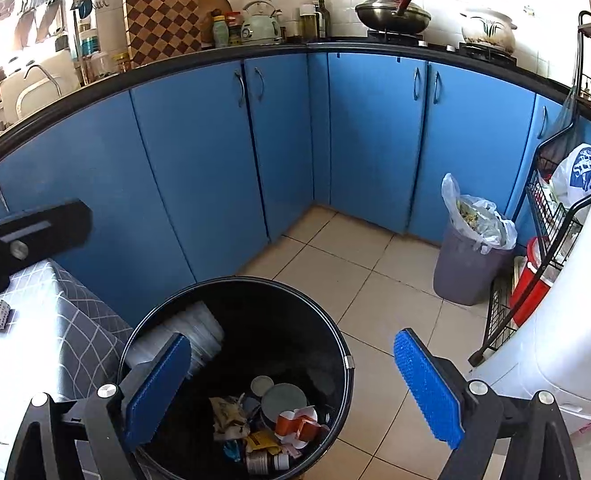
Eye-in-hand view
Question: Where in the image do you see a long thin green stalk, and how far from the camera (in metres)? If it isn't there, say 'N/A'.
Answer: N/A

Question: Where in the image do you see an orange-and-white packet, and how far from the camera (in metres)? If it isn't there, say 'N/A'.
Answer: column 299, row 427, 0.31 metres

